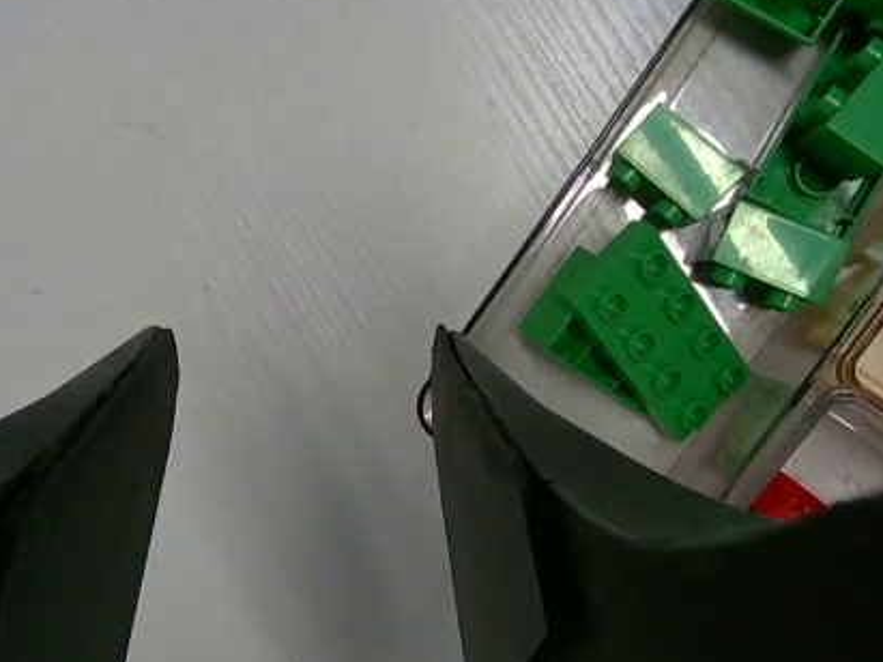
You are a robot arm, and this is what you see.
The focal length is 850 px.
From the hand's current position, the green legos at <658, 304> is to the right.
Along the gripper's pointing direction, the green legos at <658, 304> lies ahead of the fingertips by 6 centimeters.
